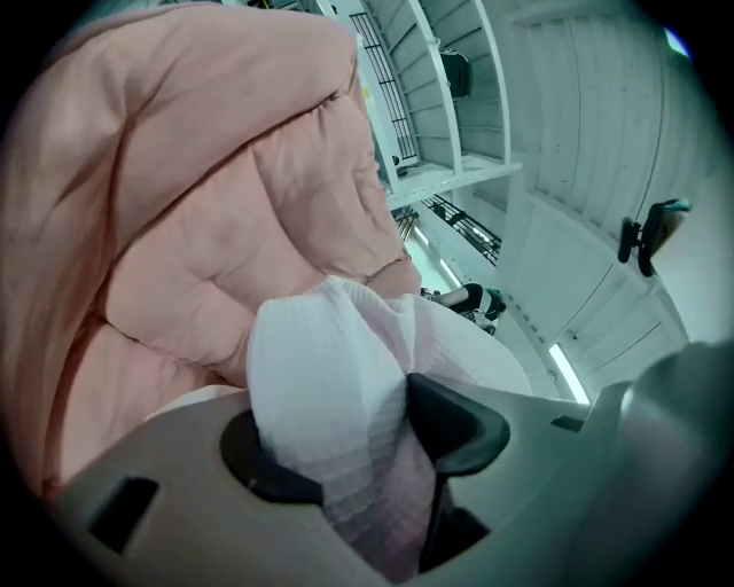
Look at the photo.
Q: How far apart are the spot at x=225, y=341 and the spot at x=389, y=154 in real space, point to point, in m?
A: 0.992 m
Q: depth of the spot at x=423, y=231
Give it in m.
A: 5.267 m
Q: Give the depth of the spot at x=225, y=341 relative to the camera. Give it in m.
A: 0.219 m
